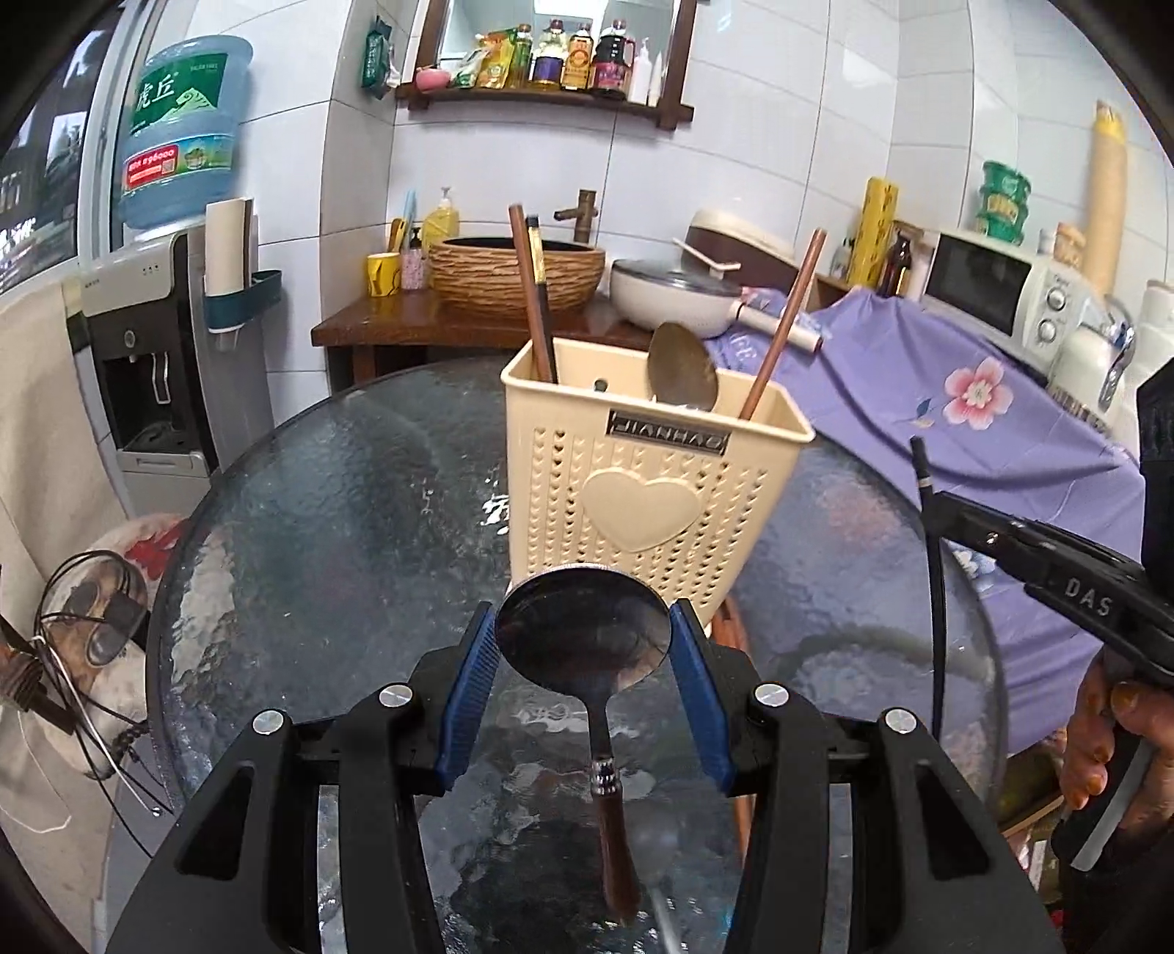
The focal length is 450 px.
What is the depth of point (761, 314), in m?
0.790
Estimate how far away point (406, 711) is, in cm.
6.9
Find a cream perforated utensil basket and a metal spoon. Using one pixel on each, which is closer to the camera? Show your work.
Cream perforated utensil basket: pixel (666, 494), depth ≈ 20.5 cm
Metal spoon: pixel (682, 376), depth ≈ 22.9 cm
Comparison: 20.5 < 22.9
Closer to the camera: cream perforated utensil basket
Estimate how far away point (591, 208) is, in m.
0.963
